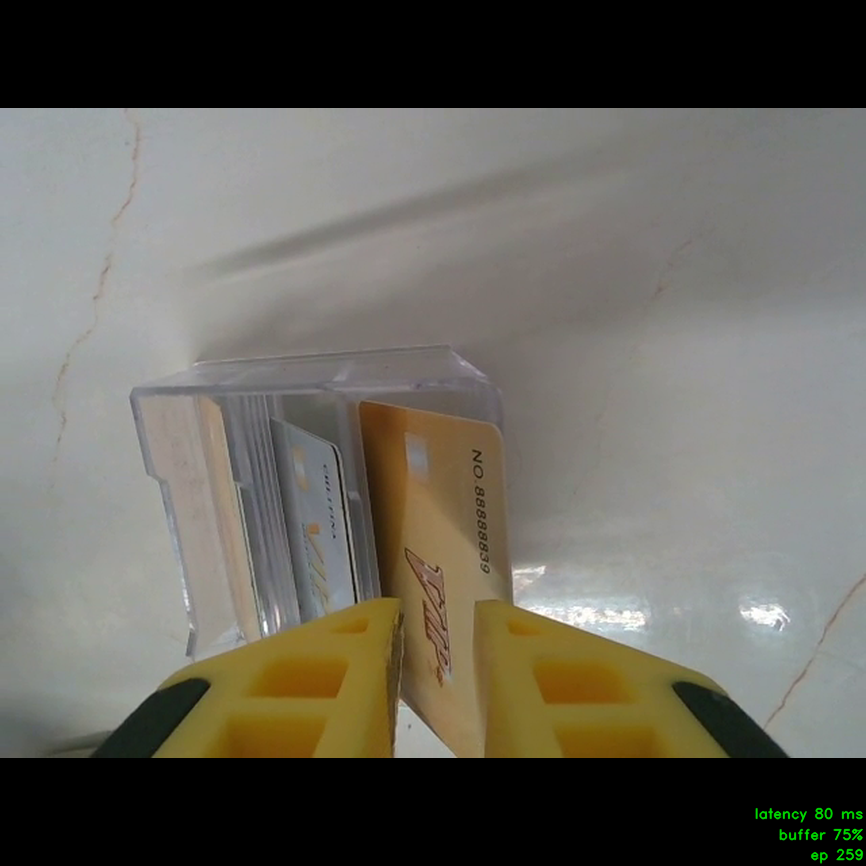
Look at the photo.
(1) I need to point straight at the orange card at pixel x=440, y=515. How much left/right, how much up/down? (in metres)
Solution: To aim the arm at the orange card at pixel x=440, y=515, jog it 0.001 m to the right and 0.006 m up.
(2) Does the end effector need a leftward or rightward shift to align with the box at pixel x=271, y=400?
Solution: Aligning the TCP with the box at pixel x=271, y=400 requires a shift to the left.
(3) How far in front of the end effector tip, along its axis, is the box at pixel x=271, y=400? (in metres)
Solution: In the pointing direction, the distance still to close between the jaws and the box at pixel x=271, y=400 is 0.068 m.
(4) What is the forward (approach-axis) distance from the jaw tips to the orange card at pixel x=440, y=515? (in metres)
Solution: The gripper's remaining advance to be level with the orange card at pixel x=440, y=515 is 0.025 m.
